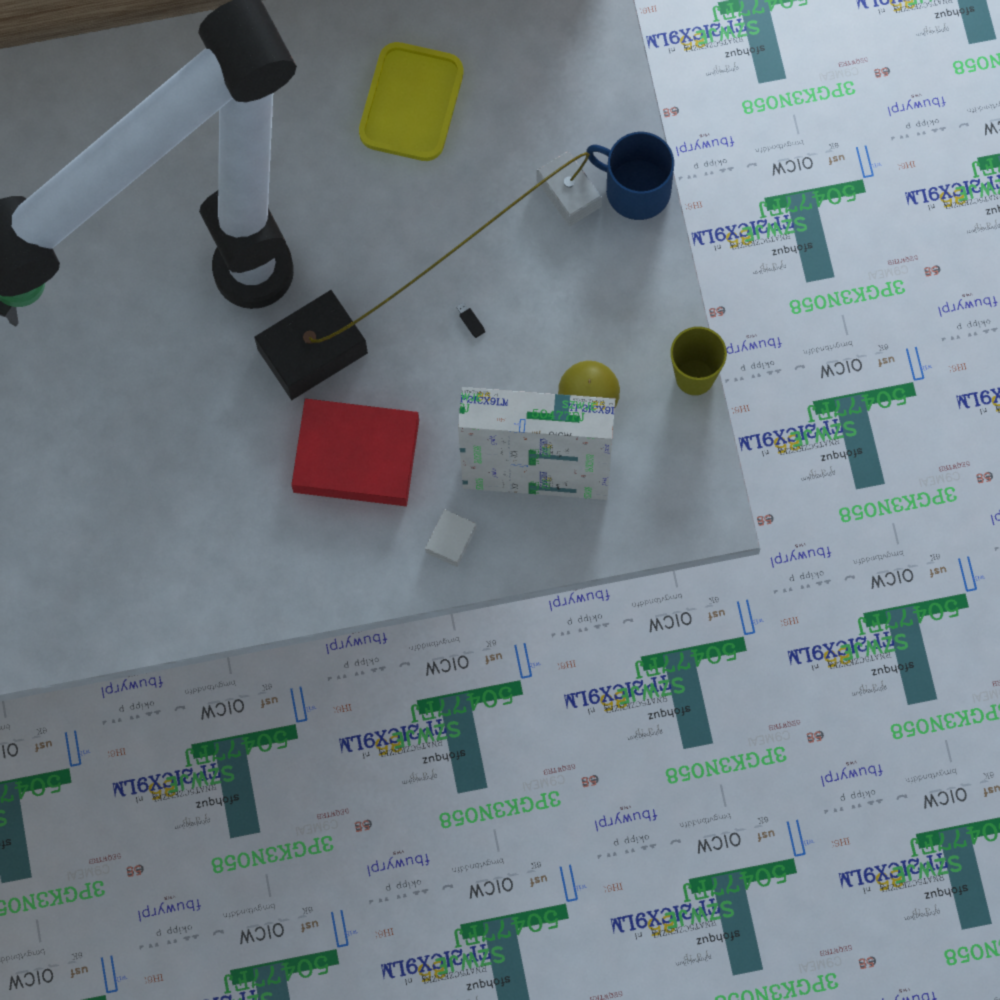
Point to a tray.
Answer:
(411, 101)

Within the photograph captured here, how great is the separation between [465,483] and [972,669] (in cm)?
122.1

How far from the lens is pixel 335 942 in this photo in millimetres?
4885

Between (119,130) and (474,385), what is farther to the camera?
(474,385)

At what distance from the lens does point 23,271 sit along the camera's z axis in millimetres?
3716

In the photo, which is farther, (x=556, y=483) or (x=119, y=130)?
(x=556, y=483)

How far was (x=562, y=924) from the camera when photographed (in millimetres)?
4888

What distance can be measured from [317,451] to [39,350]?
1.387ft

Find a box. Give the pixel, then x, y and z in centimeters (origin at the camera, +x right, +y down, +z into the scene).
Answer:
[355, 452], at (-19.6, -6.4, 414.4)

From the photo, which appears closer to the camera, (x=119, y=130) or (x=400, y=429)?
(x=119, y=130)

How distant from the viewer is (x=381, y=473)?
4135 millimetres

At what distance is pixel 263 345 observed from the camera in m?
4.166

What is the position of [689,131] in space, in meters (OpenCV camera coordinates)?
(0.326, -0.634, 5.270)

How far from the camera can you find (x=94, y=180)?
3.670 metres

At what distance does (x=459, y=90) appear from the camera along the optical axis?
14.214 feet

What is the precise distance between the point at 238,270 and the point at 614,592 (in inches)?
46.43

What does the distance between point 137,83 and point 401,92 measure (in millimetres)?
375

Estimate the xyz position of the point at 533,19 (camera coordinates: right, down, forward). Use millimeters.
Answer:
(48, -685, 4362)

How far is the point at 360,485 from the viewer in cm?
413.1
